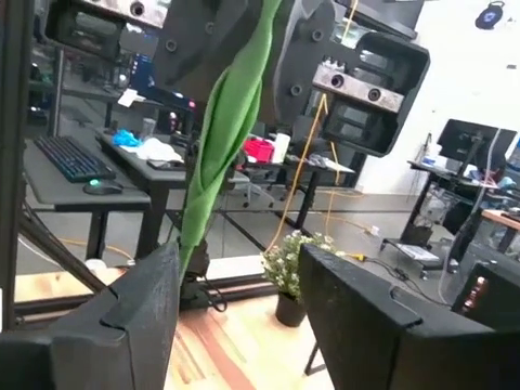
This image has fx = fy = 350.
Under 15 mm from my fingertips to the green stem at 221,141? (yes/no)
No
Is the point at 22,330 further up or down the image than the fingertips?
Down
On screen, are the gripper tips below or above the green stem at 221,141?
Below
